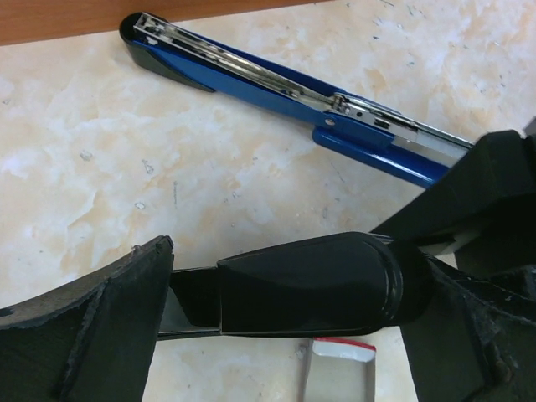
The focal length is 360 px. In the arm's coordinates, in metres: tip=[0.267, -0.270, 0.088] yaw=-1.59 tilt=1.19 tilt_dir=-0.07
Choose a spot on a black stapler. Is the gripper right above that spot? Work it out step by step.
Black stapler: at (313, 289)
Spot straight below the gripper: (265, 271)
Gap right in the picture ≈ 0.005 m
Gap up in the picture ≈ -0.020 m
Picture right, in the arm's axes = (cos(yaw), sin(yaw)) = (cos(-1.59), sin(-1.59)) = (-0.019, -1.000)
Picture up, in the arm's axes = (-sin(yaw), cos(yaw)) = (1.000, -0.019)
Move = gap right * picture right + gap up * picture up = 0.005 * (-0.019, -1.000) + (-0.020) * (1.000, -0.019) = (-0.020, -0.005) m
Goal = tip + move = (0.267, -0.270) + (-0.020, -0.005) = (0.247, -0.275) m
Distance to move = sqrt((-0.020)^2 + (-0.005)^2) = 0.021 m
Lined up (within 0.02 m)? 0.021 >= 0.02, so no
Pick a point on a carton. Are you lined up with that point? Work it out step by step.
Carton: at (342, 356)
Spot straight below the gripper: (265, 271)
Gap right in the picture ≈ 0.045 m
Gap up in the picture ≈ -0.048 m
Picture right, in the arm's axes = (cos(yaw), sin(yaw)) = (cos(-1.59), sin(-1.59)) = (-0.019, -1.000)
Picture up, in the arm's axes = (-sin(yaw), cos(yaw)) = (1.000, -0.019)
Move = gap right * picture right + gap up * picture up = 0.045 * (-0.019, -1.000) + (-0.048) * (1.000, -0.019) = (-0.049, -0.044) m
Goal = tip + move = (0.267, -0.270) + (-0.049, -0.044) = (0.218, -0.314) m
Distance to move = sqrt((-0.049)^2 + (-0.044)^2) = 0.066 m
Lined up (within 0.02 m)? 0.066 >= 0.02, so no
